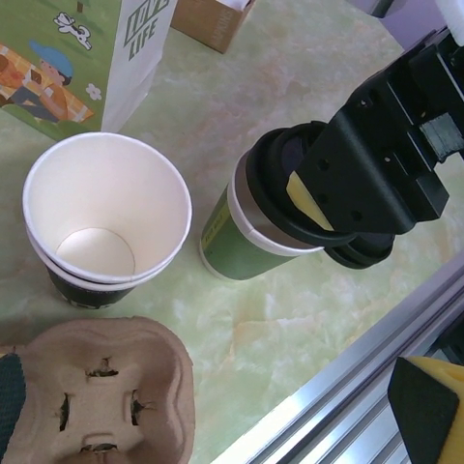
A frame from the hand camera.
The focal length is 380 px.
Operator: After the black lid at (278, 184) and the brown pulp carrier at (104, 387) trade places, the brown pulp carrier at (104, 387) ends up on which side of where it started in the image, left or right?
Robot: right
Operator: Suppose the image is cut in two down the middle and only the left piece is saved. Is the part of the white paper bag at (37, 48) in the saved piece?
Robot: yes
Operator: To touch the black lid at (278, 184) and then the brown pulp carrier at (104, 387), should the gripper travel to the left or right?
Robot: left
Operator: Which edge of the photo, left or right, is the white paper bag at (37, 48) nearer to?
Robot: left
